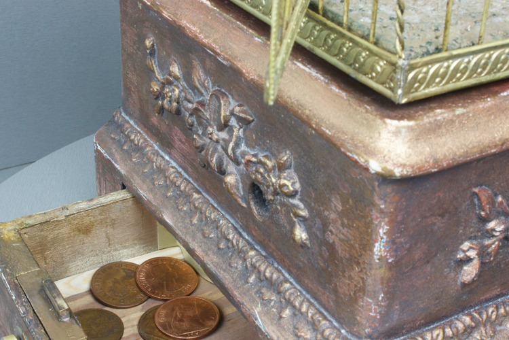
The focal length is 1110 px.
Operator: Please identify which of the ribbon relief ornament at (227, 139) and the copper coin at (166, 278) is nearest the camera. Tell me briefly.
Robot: It looks like the ribbon relief ornament is nearer.
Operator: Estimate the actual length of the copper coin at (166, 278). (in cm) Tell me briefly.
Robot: I make the copper coin at (166, 278) about 3.2 centimeters.
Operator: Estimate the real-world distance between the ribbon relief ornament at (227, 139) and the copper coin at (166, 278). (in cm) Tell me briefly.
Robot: I get 12.3 centimeters.
